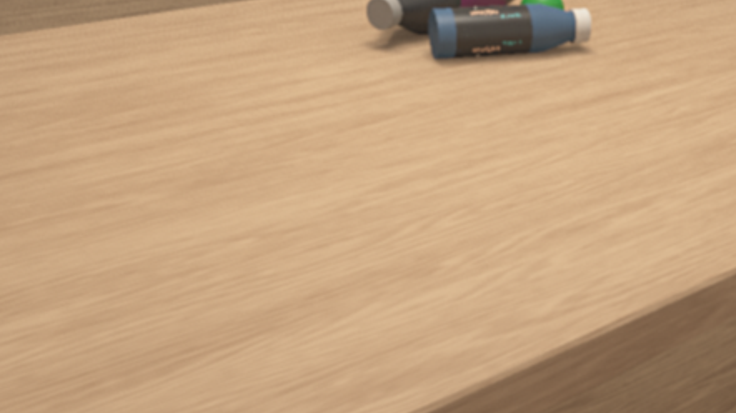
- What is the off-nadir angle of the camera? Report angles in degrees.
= 64
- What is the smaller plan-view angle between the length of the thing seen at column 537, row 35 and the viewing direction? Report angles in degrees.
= 83
